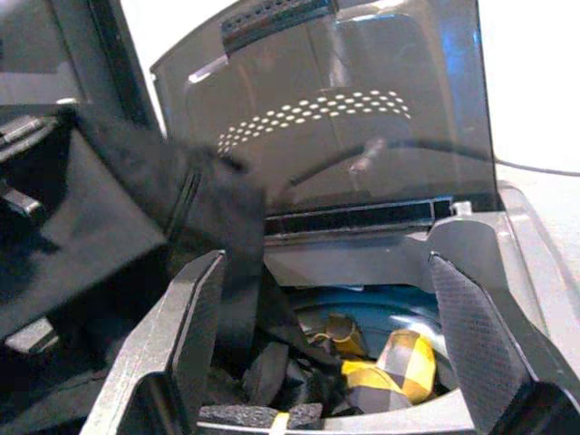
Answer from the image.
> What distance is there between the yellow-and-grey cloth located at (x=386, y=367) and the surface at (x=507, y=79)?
404 mm.
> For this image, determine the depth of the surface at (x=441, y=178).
414 mm.
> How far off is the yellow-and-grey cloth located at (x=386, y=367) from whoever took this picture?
422 mm.
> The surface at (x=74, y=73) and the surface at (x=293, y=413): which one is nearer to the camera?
The surface at (x=293, y=413).
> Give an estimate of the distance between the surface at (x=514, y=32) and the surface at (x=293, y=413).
483 mm.
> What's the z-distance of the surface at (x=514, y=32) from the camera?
437 mm.
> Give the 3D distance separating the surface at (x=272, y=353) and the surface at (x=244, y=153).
294 mm.
